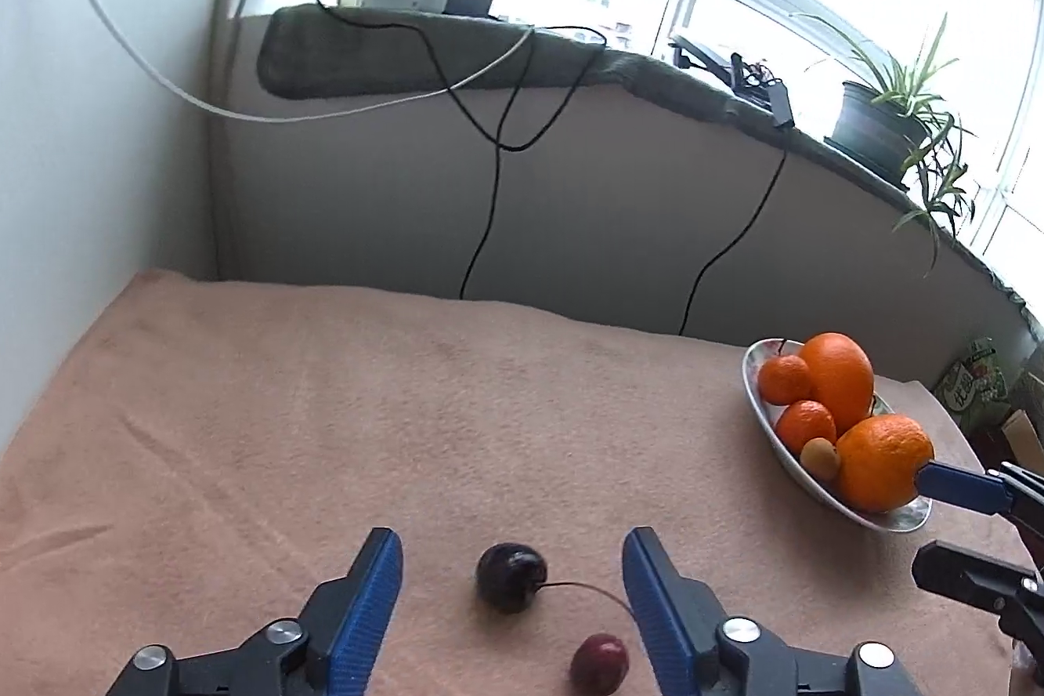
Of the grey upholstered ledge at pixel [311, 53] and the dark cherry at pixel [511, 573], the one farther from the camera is the grey upholstered ledge.
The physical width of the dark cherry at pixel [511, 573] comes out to 25 mm.
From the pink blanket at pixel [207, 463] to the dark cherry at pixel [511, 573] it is 147 mm.
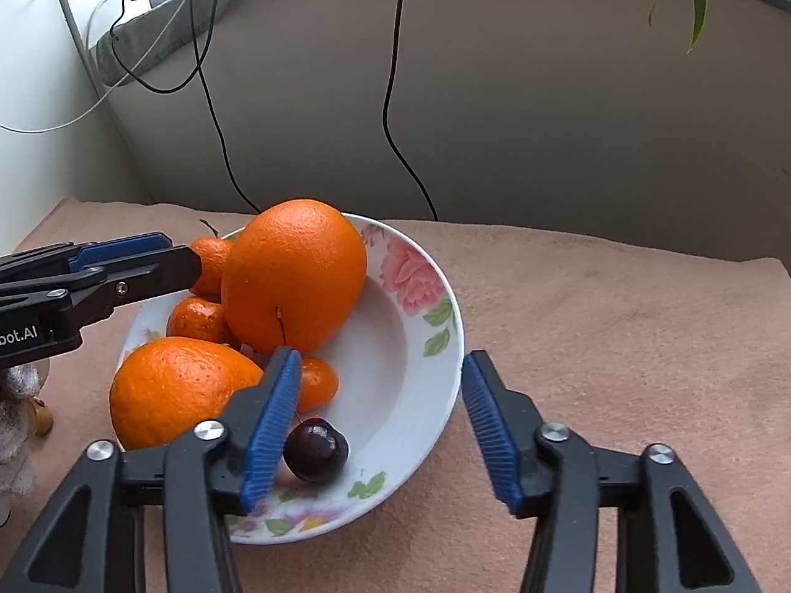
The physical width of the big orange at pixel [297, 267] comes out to 62 mm.
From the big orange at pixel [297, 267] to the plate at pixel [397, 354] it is 60 mm.
